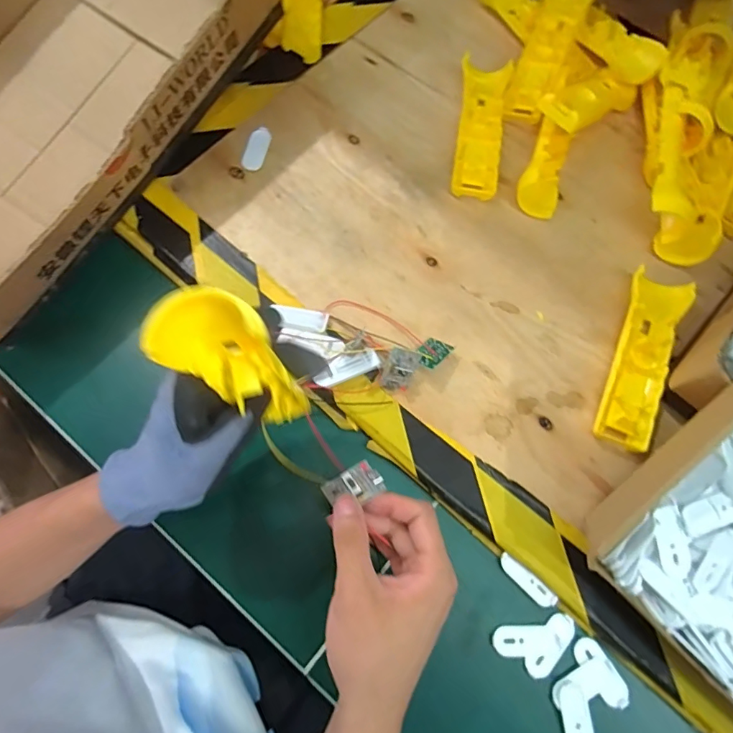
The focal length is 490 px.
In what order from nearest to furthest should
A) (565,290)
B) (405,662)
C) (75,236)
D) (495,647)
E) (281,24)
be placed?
(405,662)
(495,647)
(75,236)
(565,290)
(281,24)

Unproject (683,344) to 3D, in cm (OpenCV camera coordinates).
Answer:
(28.3, -2.0, 43.6)

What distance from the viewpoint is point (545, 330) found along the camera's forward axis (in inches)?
17.16

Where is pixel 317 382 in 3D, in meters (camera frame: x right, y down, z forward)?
(-0.040, 0.013, 0.394)

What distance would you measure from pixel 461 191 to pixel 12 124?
0.425 metres

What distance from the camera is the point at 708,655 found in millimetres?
316

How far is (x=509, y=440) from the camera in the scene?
40.3cm

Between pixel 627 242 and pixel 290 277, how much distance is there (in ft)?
1.076

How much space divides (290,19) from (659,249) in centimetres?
43.6

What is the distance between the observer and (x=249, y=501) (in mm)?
395

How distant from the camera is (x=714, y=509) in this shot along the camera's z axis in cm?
33.3

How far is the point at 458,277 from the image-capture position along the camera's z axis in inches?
17.80

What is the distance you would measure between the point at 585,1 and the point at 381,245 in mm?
336

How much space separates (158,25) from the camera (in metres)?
0.481

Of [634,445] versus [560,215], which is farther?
[560,215]

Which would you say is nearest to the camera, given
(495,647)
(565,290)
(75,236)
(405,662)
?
(405,662)

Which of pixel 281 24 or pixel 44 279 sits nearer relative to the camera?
pixel 44 279

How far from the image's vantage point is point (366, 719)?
271 millimetres

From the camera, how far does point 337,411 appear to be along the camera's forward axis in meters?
0.411

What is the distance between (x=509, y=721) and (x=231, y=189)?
1.645 feet

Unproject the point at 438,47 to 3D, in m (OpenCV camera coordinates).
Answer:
(0.080, -0.351, 0.538)

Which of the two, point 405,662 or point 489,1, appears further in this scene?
point 489,1

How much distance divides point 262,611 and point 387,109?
49.0 centimetres
